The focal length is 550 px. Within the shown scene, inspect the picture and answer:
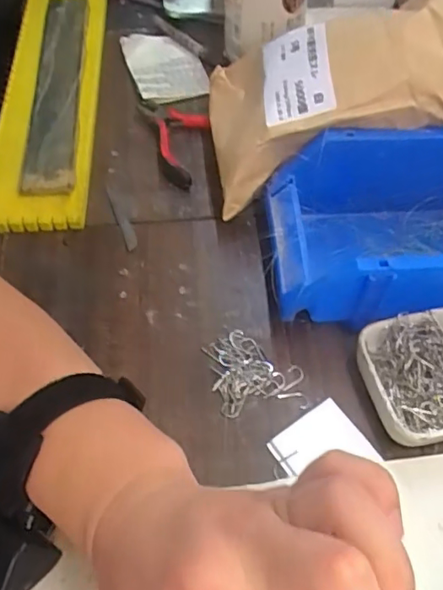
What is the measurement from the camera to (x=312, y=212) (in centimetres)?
44.7

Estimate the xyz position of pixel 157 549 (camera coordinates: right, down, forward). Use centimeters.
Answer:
(-2.3, 9.2, 19.6)

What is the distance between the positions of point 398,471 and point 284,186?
0.216 meters

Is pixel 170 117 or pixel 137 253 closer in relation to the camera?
pixel 137 253

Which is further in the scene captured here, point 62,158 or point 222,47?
point 222,47

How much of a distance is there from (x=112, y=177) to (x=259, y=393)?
0.238 metres

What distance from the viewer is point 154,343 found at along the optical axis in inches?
15.09

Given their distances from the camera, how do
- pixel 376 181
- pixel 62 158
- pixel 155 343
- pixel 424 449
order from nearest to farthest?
pixel 424 449
pixel 155 343
pixel 376 181
pixel 62 158

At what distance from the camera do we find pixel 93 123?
0.514m

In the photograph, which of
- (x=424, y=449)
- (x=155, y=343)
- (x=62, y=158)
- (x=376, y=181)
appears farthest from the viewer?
(x=62, y=158)

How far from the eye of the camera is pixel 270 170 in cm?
42.5

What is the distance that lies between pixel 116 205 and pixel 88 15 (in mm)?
247

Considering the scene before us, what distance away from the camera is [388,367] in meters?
0.360

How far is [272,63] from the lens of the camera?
0.426 meters

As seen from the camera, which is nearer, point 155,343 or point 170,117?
point 155,343

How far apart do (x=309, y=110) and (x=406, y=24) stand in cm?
8.0

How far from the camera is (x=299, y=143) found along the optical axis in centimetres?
41.2

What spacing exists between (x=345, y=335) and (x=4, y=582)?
25.5 cm

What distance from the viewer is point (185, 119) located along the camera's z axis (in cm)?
51.5

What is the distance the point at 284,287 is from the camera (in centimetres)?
37.4

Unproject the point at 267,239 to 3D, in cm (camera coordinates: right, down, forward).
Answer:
(3.2, -3.8, 38.7)

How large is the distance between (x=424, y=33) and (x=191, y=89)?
0.812ft

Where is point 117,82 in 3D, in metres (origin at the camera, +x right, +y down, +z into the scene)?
(-0.100, -0.205, 0.549)
